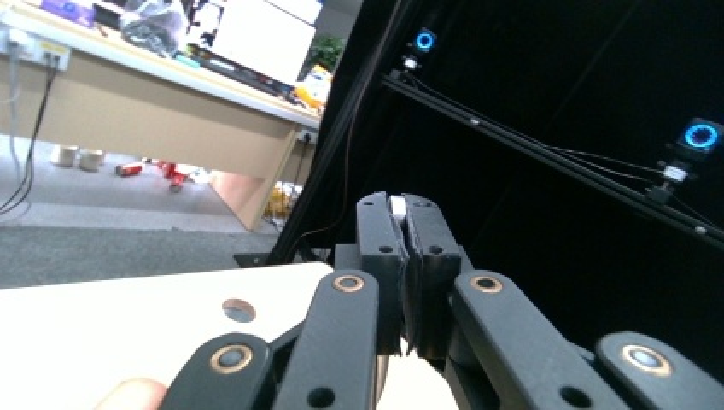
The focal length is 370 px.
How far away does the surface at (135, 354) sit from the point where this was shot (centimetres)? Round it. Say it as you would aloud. thirty-eight centimetres
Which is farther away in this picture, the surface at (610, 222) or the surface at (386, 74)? the surface at (386, 74)
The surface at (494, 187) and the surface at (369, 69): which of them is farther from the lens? the surface at (369, 69)
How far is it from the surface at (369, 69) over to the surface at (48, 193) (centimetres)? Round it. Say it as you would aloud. one hundred fifty centimetres
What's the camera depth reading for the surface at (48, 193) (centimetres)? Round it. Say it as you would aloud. one hundred sixty-one centimetres
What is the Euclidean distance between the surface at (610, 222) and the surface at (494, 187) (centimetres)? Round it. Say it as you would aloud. thirty-six centimetres
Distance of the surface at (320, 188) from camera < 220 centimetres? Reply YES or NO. YES
